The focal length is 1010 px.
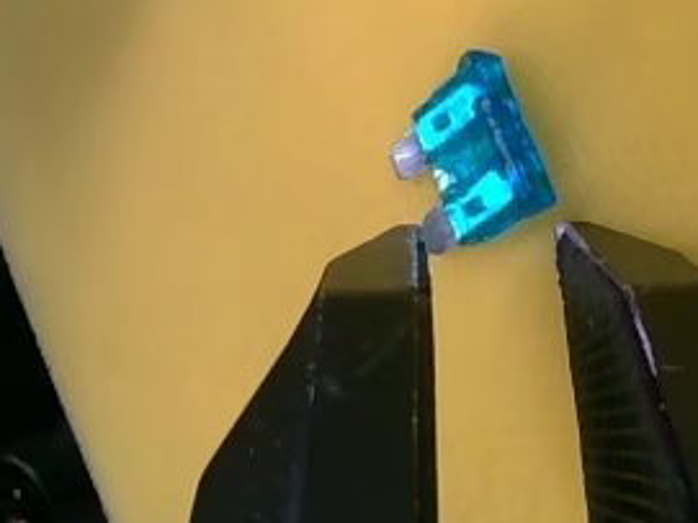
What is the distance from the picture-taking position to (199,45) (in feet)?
0.546

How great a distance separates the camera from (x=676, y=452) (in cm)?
6.7

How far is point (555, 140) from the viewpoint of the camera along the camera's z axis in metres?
0.110

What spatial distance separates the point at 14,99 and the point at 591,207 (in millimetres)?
164

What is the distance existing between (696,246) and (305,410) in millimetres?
47

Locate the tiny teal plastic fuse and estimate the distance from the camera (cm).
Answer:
(480, 153), 11.2 cm

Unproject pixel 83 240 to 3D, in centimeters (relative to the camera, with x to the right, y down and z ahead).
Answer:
(-5.3, -0.5, 20.5)

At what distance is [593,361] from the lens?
0.092m

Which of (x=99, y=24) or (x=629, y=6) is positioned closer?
(x=629, y=6)

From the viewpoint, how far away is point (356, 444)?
68mm

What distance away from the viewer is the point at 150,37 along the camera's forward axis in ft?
0.590

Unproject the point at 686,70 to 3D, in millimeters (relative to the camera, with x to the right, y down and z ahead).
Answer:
(33, -19, 97)

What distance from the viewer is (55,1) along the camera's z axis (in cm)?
21.1

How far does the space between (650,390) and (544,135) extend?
0.045 m

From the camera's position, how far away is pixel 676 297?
0.269 ft
